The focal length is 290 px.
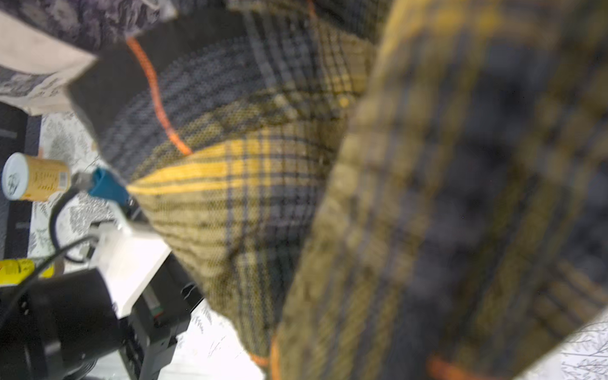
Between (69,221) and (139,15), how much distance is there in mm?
364

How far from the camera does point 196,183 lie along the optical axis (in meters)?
0.063

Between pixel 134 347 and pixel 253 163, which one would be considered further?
pixel 134 347

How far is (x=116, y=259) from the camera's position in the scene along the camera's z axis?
0.192m

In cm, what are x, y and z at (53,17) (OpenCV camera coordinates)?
(-29.6, -19.0, 38.7)

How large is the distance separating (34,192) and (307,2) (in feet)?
2.189

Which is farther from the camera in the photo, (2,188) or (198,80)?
(2,188)

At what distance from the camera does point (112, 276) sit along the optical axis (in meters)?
0.191

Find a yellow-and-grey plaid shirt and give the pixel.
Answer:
[408,220]

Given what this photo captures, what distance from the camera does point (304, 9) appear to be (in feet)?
0.211

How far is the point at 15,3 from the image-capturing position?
35.6cm

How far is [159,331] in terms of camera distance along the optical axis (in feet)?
0.642

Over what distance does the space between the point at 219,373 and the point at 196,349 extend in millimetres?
48

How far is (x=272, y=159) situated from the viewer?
6.2 cm

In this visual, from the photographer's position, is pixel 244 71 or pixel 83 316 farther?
pixel 83 316

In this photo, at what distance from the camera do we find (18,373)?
0.164 meters

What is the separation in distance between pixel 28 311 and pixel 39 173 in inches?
18.98

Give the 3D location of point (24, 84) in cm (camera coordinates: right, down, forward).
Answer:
(-40.8, -14.2, 47.5)
